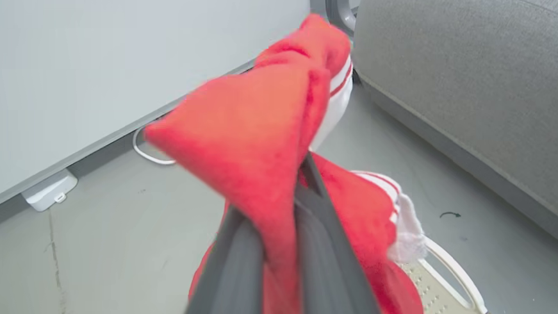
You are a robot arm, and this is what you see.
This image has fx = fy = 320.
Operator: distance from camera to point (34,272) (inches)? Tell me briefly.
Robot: Somewhere near 22.4 in.
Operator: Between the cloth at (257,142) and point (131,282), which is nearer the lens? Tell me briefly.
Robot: Looks like the cloth at (257,142).
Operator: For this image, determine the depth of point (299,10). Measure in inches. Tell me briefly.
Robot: I'd estimate 28.1 in.
